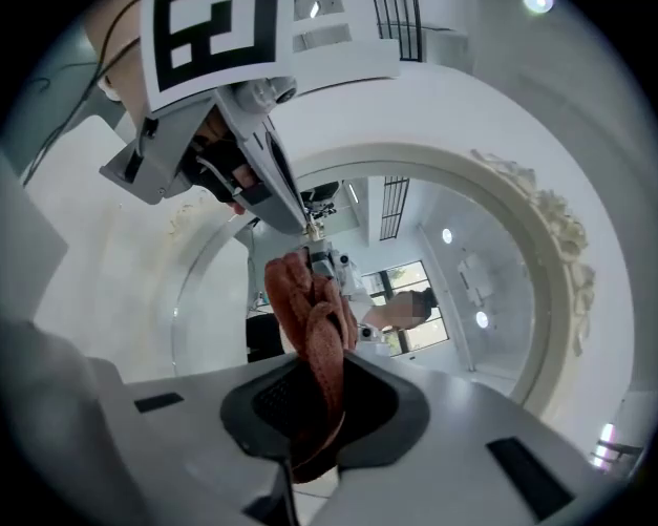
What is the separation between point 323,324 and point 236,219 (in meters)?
0.283

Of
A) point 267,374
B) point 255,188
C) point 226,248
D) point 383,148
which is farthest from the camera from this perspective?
point 226,248

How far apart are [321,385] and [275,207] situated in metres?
0.121

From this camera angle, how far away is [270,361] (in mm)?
79

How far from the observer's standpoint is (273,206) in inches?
4.39

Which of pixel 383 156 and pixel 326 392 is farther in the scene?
pixel 383 156

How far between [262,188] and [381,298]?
253.33 inches

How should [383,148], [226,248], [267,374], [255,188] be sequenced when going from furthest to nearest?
[226,248]
[383,148]
[255,188]
[267,374]

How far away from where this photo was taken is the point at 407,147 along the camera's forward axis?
0.645 feet

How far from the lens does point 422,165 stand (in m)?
0.208

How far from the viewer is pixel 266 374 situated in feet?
0.208

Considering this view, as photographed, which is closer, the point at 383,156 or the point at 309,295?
the point at 309,295

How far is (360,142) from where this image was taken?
213 mm

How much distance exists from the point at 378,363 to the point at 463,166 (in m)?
0.276

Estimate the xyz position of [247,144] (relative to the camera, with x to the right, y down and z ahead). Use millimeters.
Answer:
(-47, -68, 73)

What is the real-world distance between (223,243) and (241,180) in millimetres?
254

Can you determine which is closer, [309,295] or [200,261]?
[309,295]

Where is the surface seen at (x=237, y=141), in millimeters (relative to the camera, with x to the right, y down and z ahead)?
(-52, -69, 71)

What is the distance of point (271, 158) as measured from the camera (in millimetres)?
98

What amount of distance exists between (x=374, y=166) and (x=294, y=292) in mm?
254

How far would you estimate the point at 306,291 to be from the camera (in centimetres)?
9.6

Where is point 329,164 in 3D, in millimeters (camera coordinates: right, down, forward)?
(-1, -168, 245)

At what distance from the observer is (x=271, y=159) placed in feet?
0.321
